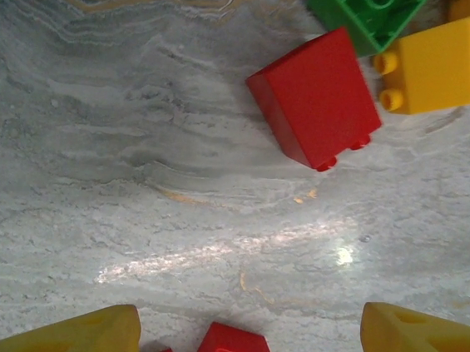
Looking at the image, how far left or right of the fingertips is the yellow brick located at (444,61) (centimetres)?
Right: 7.5 centimetres.
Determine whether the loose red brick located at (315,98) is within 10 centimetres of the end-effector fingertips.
Yes.
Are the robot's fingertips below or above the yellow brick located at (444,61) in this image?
Below.
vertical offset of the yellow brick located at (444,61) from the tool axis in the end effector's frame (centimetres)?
Up: 6.6 centimetres.
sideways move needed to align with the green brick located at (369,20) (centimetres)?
Right: 4.5 centimetres.
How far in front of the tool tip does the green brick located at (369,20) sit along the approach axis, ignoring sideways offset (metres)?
About 0.071 metres.
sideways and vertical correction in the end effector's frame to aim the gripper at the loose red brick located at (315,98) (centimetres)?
Right: 2.3 centimetres; up: 5.4 centimetres.
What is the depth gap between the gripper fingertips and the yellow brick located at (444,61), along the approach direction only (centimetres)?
About 6.6 centimetres.
